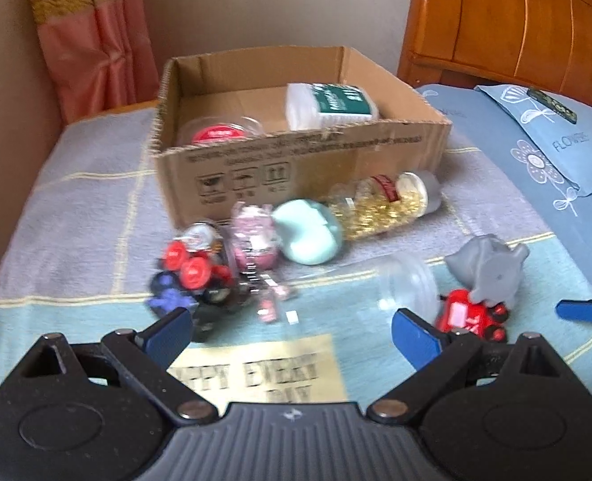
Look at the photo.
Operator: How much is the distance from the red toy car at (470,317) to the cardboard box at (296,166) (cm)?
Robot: 16.3 cm.
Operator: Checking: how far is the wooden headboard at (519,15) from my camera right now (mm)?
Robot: 625 mm.
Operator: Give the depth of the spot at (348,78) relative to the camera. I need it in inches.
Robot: 17.1 in.
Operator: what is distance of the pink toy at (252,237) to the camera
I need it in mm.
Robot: 211 mm.
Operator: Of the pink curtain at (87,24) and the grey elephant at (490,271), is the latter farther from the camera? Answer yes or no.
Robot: No.
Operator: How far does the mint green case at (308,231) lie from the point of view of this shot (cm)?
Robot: 24.0 cm.
